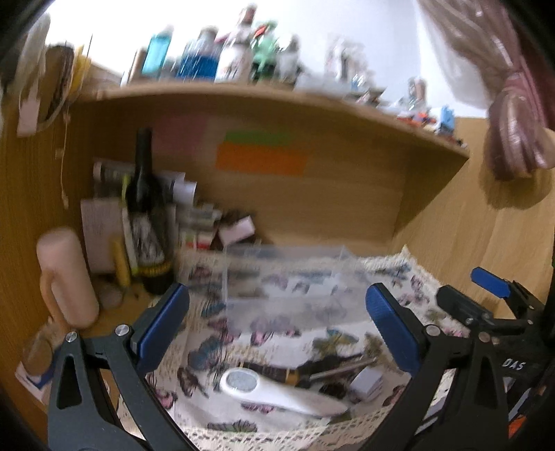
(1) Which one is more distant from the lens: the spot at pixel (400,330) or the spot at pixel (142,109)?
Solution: spot at pixel (142,109)
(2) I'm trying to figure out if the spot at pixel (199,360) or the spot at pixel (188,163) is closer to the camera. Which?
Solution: spot at pixel (199,360)
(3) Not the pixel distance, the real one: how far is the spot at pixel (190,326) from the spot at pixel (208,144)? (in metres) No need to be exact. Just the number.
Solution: 0.37
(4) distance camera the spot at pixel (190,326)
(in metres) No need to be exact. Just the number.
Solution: 0.28
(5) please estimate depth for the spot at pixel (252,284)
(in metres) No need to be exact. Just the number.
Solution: 0.41
